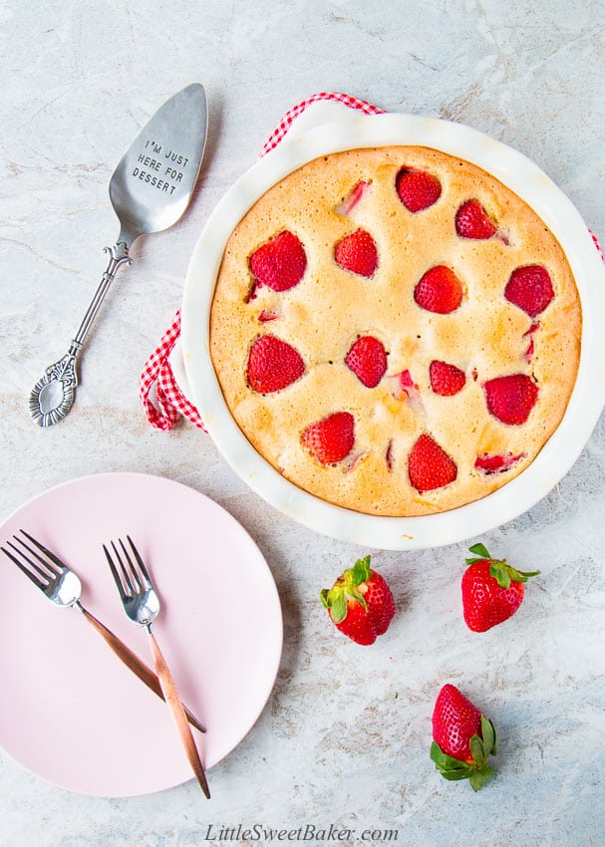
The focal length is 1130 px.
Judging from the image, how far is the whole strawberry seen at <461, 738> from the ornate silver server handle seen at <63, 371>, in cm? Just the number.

36.0

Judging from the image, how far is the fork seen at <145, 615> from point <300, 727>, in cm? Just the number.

13.2

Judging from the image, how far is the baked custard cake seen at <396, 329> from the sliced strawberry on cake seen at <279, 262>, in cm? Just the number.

7.8

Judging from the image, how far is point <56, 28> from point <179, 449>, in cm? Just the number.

29.2

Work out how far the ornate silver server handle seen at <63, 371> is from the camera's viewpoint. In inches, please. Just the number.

29.7

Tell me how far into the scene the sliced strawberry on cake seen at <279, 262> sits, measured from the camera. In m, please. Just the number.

0.657

